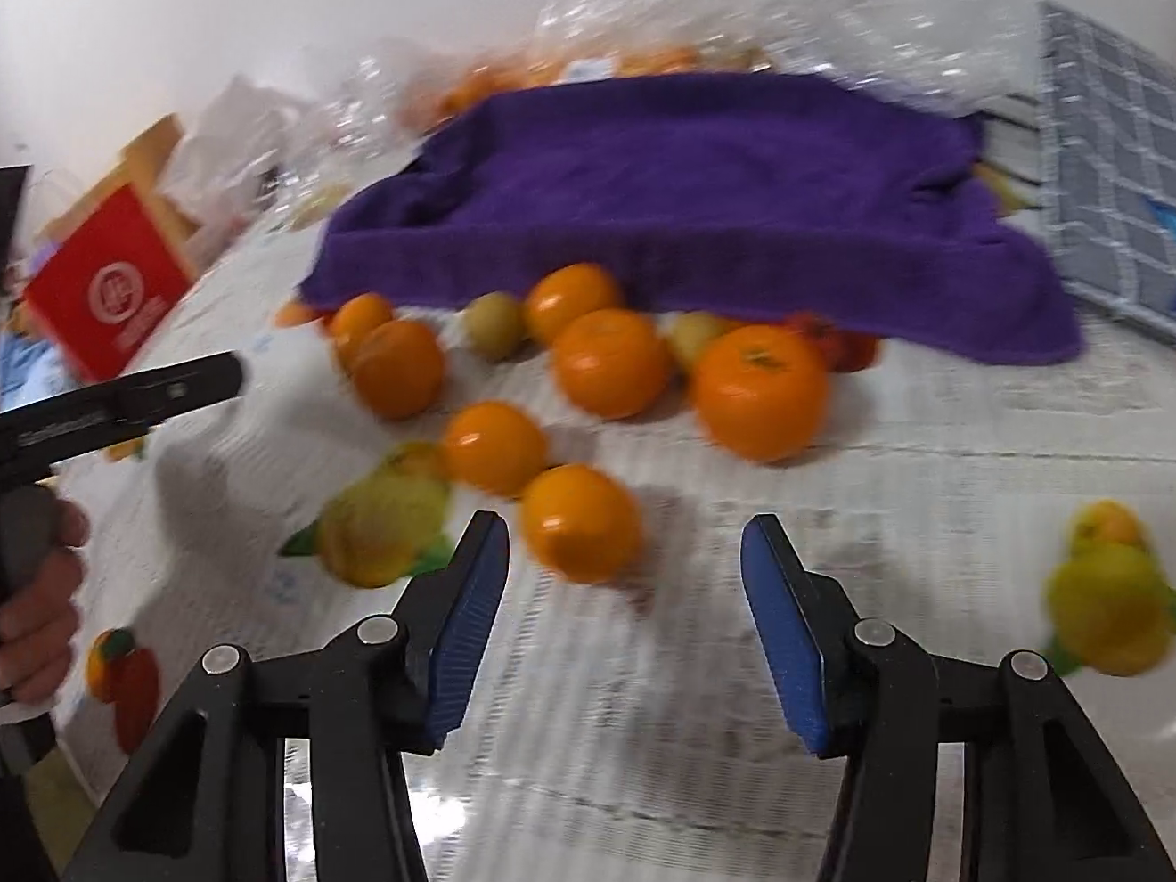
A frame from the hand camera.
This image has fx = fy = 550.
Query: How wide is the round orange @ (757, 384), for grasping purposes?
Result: I'd say 4.1 cm.
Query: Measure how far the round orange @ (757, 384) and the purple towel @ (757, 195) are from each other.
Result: Roughly 15.4 cm.
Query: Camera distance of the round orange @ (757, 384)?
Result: 15.1 cm, roughly.
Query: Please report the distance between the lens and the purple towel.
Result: It's about 26.6 cm away.
